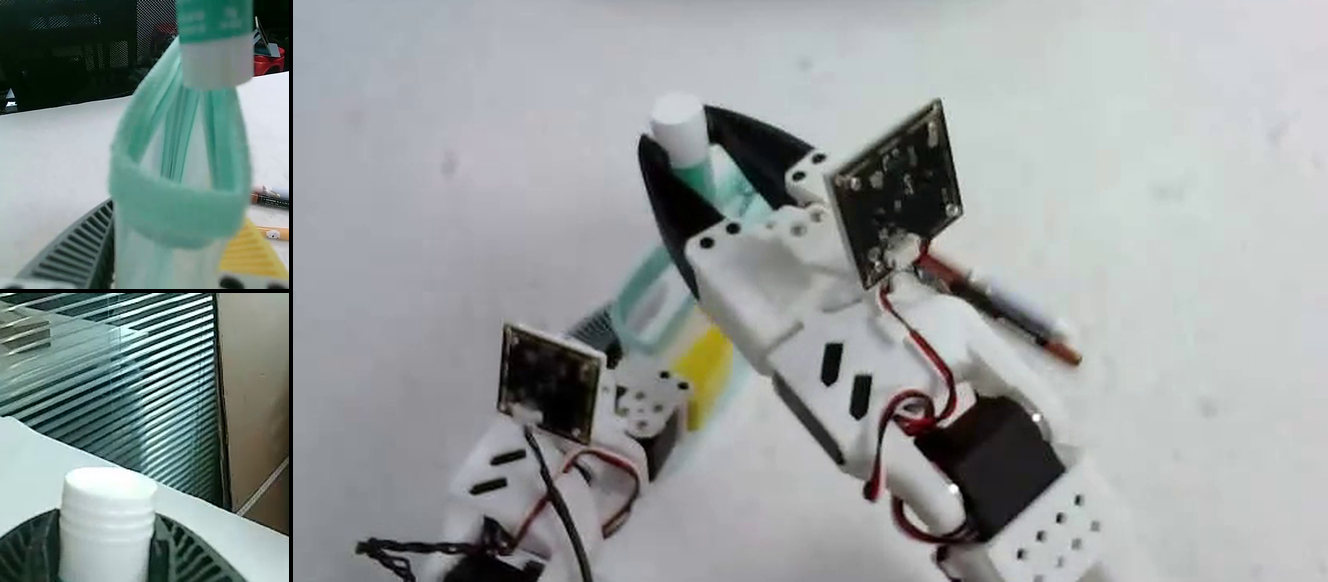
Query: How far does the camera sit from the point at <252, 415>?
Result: Roughly 125.5 centimetres.
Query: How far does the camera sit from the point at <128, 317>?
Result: Roughly 98.3 centimetres.
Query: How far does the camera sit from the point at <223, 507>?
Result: Roughly 127.7 centimetres.
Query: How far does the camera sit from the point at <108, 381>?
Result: Roughly 99.0 centimetres.
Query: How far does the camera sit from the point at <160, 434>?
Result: Roughly 115.8 centimetres.
